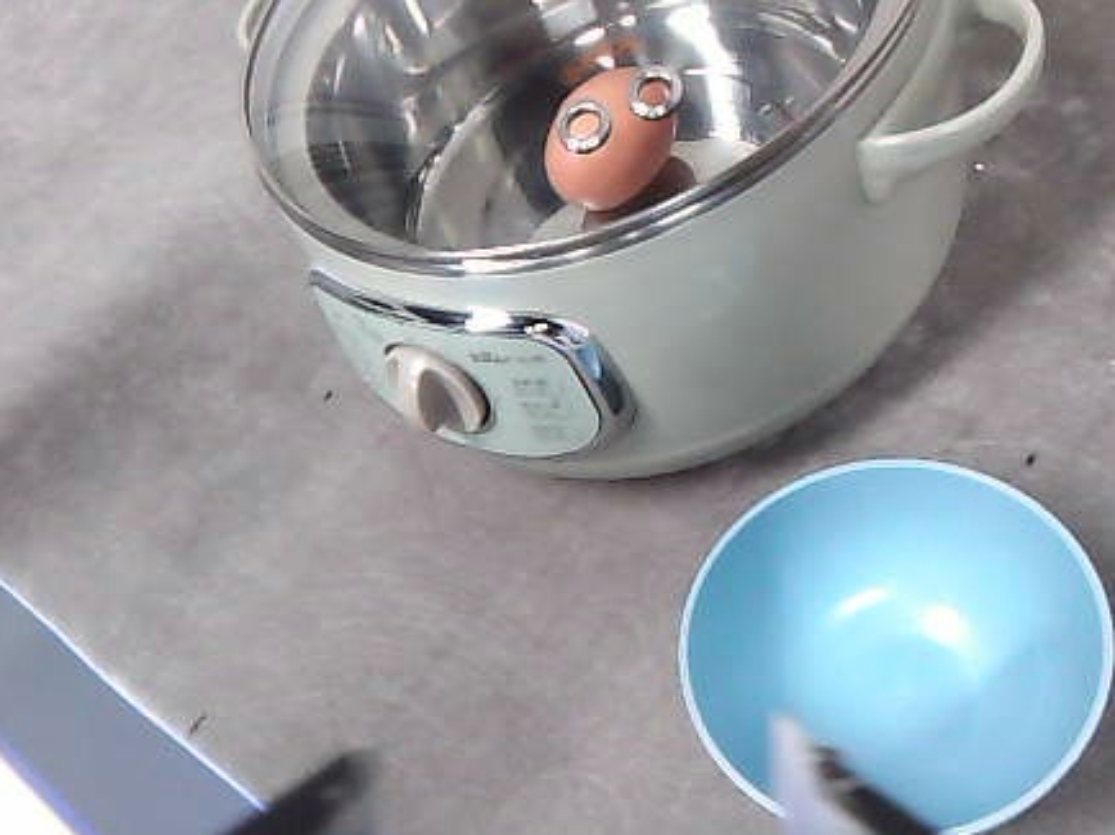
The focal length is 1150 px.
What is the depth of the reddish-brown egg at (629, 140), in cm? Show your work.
Actual size ≈ 4.7 cm
Endpoints: (548, 140), (674, 140)
Size in pixels = 674 - 548 = 126 px
Depth = focal length · actual size / size in pixels = 1150 · 4.7 / 126 = 42.9 cm
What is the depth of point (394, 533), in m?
0.475
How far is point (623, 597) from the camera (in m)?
0.429
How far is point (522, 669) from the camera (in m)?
0.428
